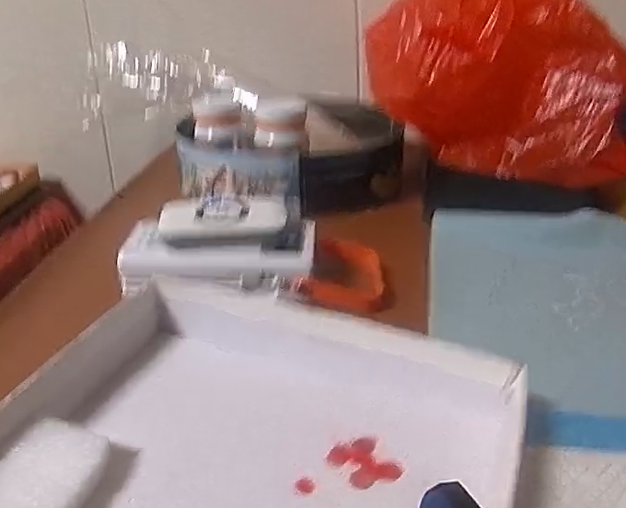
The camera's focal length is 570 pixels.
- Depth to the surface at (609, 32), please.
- It's about 476 millimeters away.
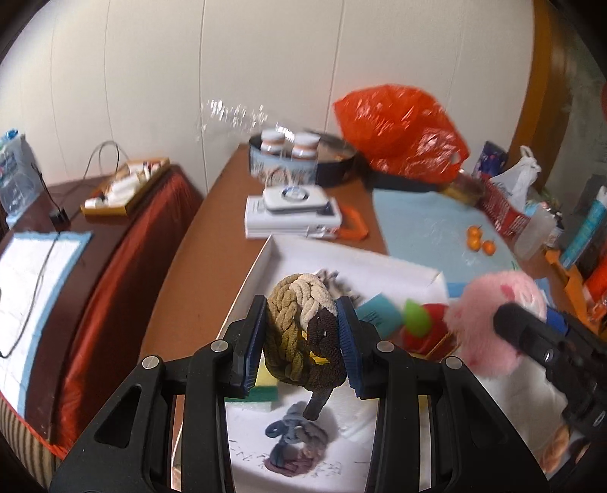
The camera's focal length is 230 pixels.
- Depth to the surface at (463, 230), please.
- It's about 454 millimeters away.
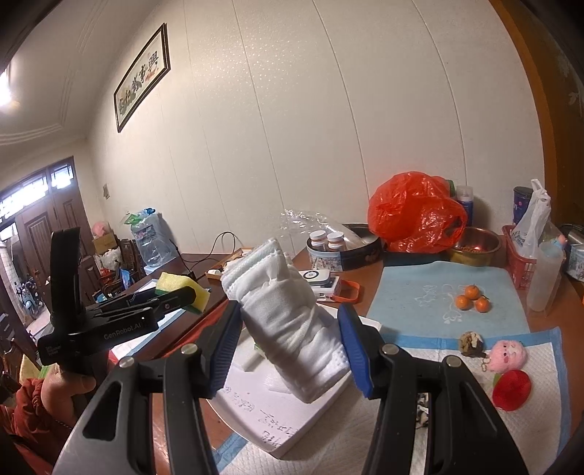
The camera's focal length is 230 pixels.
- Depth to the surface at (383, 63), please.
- It's about 550 millimeters away.
